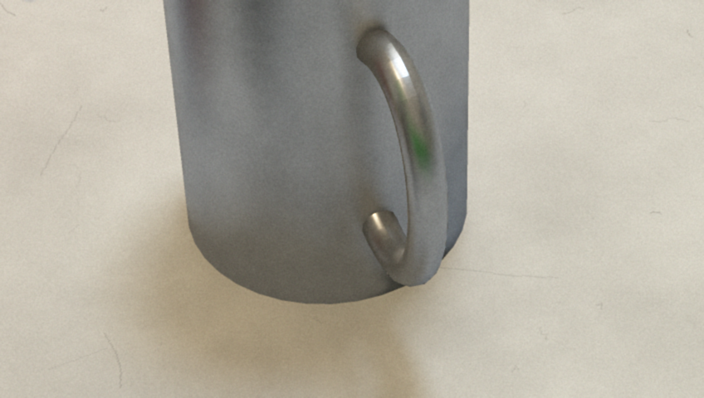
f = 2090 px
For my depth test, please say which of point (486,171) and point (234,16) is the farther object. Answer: That's point (486,171).
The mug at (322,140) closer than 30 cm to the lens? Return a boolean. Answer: False
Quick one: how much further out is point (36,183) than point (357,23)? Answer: My estimate is 10.4 cm.
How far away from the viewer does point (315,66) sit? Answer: Roughly 51.3 cm.
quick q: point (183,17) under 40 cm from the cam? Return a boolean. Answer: False
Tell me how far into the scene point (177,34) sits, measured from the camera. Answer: The depth is 53.3 cm.
